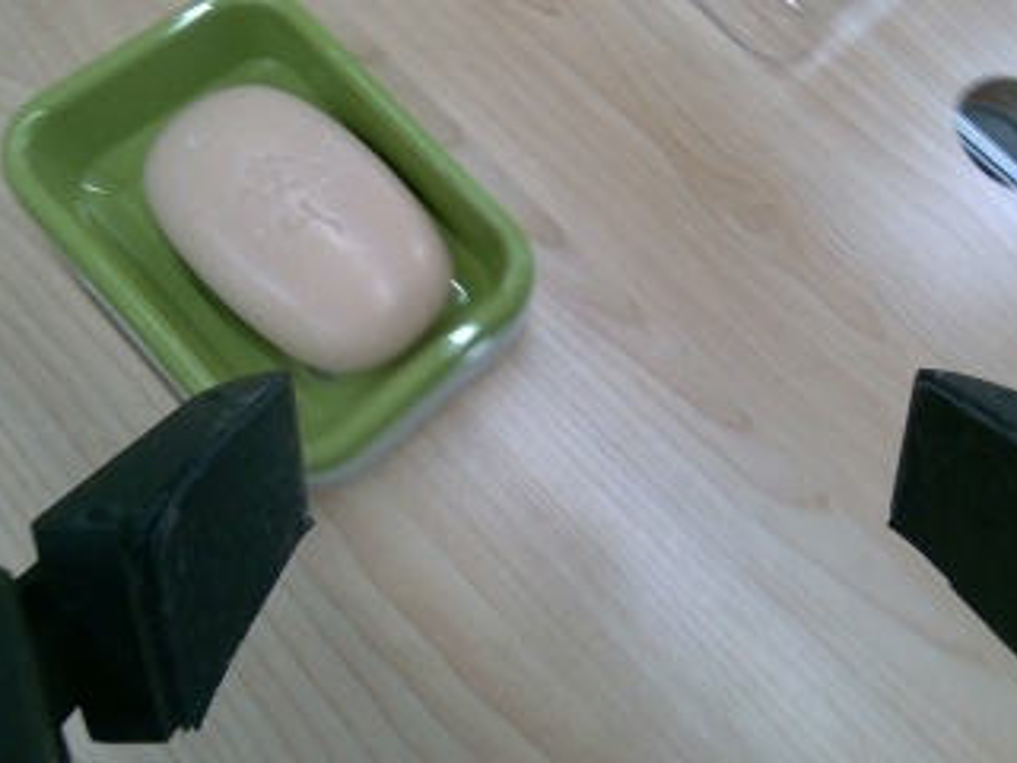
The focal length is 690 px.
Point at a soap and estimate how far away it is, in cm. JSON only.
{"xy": [293, 224], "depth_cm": 17.7}
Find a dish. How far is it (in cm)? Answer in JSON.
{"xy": [81, 144], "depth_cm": 19.0}
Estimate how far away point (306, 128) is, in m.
0.186
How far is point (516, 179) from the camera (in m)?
0.228
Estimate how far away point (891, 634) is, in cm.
20.0
